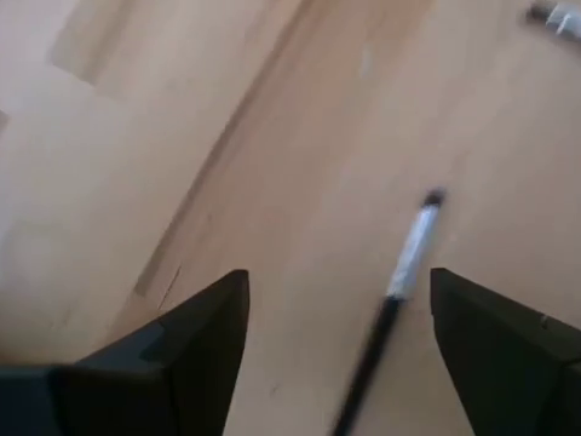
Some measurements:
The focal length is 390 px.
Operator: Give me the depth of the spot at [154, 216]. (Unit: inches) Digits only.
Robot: 6.0
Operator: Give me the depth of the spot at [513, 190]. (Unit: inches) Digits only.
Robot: 5.0
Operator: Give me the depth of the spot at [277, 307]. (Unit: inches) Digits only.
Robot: 5.4
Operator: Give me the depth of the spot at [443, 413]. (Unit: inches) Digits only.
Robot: 4.8
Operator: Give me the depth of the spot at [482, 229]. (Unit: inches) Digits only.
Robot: 5.0
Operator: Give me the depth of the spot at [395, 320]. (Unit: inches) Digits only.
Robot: 5.1
